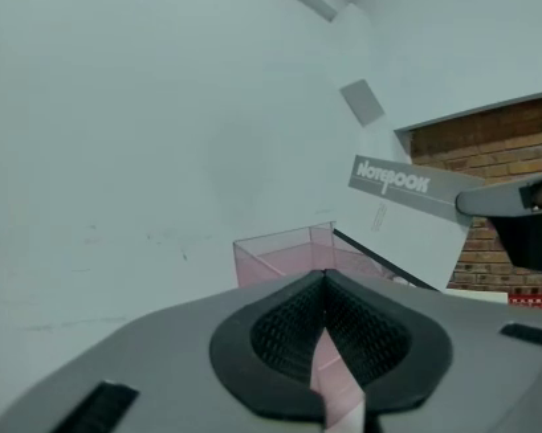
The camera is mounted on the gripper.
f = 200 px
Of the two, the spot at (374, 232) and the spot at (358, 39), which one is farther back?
the spot at (358, 39)

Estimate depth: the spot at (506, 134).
41.0 cm

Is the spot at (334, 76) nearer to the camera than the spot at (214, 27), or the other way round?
the spot at (214, 27)

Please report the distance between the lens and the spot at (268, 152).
58.5 cm

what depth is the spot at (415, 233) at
18.1 cm

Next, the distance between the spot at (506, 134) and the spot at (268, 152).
99.1 cm

